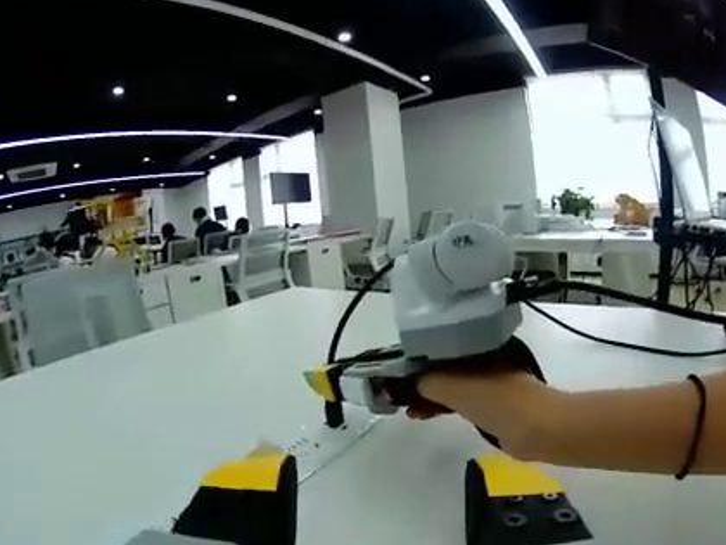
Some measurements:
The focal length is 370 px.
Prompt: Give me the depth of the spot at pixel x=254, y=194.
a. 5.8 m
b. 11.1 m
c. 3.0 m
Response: a

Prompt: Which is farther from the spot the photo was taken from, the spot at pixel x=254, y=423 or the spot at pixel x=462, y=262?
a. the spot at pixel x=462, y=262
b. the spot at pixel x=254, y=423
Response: b

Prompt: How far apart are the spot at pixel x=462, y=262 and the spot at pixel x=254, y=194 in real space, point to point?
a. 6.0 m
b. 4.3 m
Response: a

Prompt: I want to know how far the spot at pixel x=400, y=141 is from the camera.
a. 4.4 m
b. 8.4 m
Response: a

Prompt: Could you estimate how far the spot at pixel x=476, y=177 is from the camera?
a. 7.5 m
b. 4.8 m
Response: b

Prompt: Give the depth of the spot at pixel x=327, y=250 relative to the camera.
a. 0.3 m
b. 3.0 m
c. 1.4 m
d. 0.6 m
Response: b

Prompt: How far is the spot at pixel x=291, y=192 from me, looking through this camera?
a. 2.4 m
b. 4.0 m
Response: b

